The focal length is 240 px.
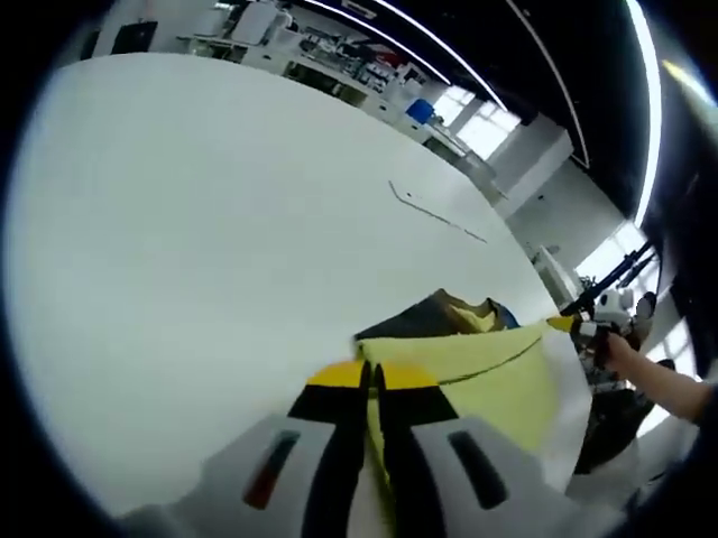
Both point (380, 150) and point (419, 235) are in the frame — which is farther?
point (380, 150)

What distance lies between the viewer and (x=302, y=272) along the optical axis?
0.17 metres

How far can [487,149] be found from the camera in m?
4.72

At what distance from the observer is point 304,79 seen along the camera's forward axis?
2.21 meters

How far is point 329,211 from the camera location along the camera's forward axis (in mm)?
242

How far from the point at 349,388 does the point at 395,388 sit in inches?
0.74

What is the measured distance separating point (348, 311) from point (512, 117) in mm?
6392

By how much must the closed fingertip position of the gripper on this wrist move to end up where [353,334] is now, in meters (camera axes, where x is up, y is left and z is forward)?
(-0.001, 0.009, 0.040)

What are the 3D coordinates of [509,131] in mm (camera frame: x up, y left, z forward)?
(3103, -3319, 4249)

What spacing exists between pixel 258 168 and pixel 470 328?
28.9 cm

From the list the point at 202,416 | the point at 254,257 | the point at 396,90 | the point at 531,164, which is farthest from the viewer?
the point at 531,164

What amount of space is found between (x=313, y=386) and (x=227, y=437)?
61mm

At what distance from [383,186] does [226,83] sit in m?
0.44

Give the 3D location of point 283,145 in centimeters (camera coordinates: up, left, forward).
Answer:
(16.1, 11.8, 28.0)

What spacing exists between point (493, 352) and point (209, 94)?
583mm

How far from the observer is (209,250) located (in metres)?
0.14

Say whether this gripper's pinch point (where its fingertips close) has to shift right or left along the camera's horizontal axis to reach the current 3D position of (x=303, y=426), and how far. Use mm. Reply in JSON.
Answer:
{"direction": "left", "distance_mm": 19}

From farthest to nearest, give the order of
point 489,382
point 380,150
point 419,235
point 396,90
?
point 396,90 > point 380,150 > point 419,235 > point 489,382

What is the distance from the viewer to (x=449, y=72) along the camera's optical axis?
478.2 cm

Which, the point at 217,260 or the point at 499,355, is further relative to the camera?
the point at 499,355

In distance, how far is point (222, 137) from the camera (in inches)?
8.63

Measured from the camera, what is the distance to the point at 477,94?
4.81 meters

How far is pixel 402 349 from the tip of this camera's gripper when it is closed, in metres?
0.05

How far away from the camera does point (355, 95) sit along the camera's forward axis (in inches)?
78.78

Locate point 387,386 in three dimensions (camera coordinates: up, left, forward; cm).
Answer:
(-5.1, -0.8, 8.9)

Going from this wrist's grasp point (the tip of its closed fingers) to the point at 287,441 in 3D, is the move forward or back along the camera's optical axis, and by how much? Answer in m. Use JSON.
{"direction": "back", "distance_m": 0.071}

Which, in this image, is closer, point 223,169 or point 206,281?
point 206,281
